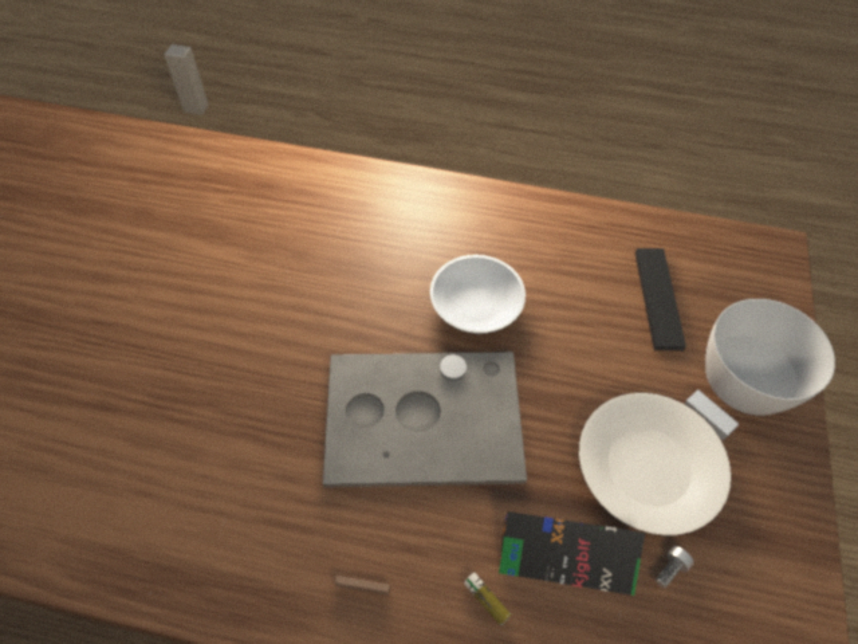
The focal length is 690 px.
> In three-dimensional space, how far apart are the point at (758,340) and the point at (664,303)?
approx. 11.3 cm
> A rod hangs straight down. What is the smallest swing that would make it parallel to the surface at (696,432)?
approx. 60°
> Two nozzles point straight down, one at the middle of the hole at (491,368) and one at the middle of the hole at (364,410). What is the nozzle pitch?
approx. 14.9 cm
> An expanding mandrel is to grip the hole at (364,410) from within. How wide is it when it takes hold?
approx. 4.2 cm
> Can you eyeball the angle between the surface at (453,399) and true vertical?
approx. 90°
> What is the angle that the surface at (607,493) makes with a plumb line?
approx. 61°
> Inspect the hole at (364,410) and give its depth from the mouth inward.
approx. 0.7 cm
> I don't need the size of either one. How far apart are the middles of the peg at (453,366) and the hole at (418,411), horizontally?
approx. 6.4 cm
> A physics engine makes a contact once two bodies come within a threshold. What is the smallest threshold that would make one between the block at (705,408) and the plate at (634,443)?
approx. 1.0 cm
